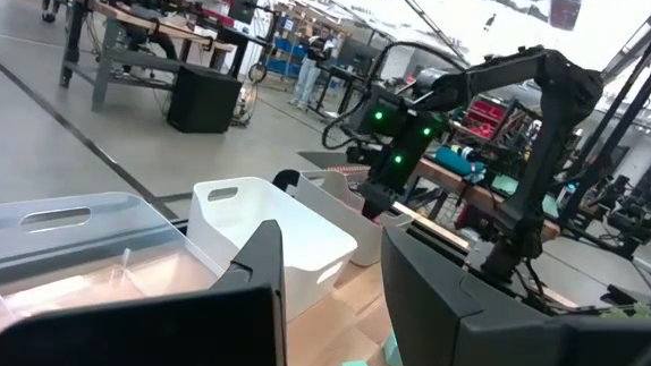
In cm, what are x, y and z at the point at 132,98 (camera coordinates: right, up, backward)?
(-202.5, 89.2, -383.6)

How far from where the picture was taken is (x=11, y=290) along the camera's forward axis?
32.3cm

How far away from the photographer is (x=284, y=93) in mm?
6064

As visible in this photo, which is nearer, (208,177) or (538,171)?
(538,171)

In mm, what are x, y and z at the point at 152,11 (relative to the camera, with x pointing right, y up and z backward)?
(-1589, 1575, -3353)

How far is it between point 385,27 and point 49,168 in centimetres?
404.6

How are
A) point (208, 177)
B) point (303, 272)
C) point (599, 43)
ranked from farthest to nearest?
point (599, 43), point (208, 177), point (303, 272)

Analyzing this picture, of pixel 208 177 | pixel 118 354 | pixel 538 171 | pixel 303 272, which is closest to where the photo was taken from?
pixel 118 354

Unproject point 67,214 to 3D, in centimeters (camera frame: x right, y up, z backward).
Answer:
(-25.7, -3.2, -36.5)

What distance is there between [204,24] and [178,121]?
1245mm

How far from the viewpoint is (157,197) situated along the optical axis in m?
2.267

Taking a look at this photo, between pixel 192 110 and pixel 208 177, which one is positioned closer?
pixel 208 177

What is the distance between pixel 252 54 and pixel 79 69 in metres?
1.977

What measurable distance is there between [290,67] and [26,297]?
17.165ft

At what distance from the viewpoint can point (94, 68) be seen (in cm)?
360.3

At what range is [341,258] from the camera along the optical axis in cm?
44.5

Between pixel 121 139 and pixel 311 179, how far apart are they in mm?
2676

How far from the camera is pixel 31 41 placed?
4030 mm

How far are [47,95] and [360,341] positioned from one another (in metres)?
3.610

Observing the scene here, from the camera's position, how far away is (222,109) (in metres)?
3.782

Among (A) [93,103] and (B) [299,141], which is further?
(B) [299,141]

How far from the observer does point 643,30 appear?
3531 millimetres

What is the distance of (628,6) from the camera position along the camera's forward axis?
3.555 meters
